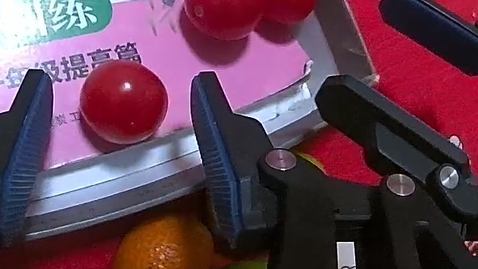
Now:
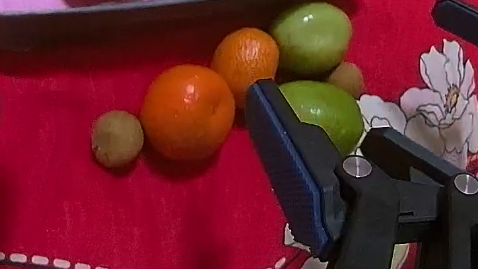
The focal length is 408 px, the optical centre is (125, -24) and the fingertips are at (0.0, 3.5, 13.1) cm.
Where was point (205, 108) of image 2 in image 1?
out of view
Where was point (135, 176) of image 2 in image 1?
out of view
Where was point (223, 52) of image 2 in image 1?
[126, 262]
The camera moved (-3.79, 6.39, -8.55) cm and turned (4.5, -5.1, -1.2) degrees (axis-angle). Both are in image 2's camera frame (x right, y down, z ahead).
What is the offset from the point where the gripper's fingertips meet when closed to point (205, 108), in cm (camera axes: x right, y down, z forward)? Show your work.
In image 1: out of view, so can't triangulate
Estimated depth ≈ 15.7 cm
Right of the camera ≈ 3.2 cm
Down from the camera ≈ 5.3 cm
Offset = (right, down, depth) − fingertips = (3.2, 5.3, 15.7) − (0.0, 3.5, 13.1) = (3.2, 1.8, 2.6) cm
Would closing now pinch that exact spot? no
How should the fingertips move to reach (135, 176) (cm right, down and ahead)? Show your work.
In image 1: out of view, so can't triangulate
Estimated depth ≈ 16.3 cm
Right of the camera ≈ 0.4 cm
Down from the camera ≈ 8.7 cm
Offset = (right, down, depth) − fingertips = (0.4, 8.7, 16.3) − (0.0, 3.5, 13.1) = (0.4, 5.2, 3.2) cm
Would closing now pinch that exact spot? no
